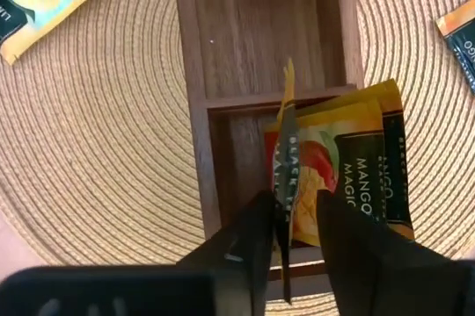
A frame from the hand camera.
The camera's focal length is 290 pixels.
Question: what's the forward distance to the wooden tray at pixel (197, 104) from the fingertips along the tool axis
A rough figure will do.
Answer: roughly 3 centimeters

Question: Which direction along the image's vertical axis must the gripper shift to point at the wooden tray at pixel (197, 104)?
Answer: up

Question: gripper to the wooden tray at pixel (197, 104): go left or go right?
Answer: left

